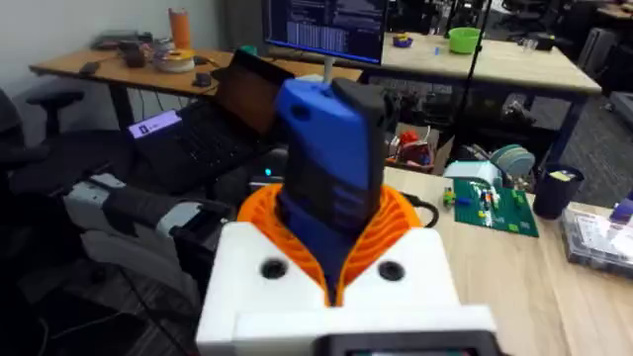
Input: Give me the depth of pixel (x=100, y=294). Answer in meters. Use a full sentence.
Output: The camera sees pixel (x=100, y=294) at a depth of 1.464 m.
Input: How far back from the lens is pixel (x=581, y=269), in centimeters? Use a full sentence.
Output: In camera coordinates, pixel (x=581, y=269) has a depth of 69.1 cm.
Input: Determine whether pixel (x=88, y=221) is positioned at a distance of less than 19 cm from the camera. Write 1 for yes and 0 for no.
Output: 0
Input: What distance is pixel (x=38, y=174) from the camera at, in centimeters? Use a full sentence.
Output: In this image, the depth of pixel (x=38, y=174) is roughly 135.8 cm.
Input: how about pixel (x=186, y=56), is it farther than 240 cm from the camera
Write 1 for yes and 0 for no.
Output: 0
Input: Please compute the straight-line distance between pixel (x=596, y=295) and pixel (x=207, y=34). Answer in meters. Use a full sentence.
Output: The Euclidean distance from pixel (x=596, y=295) to pixel (x=207, y=34) measures 2.856 m.
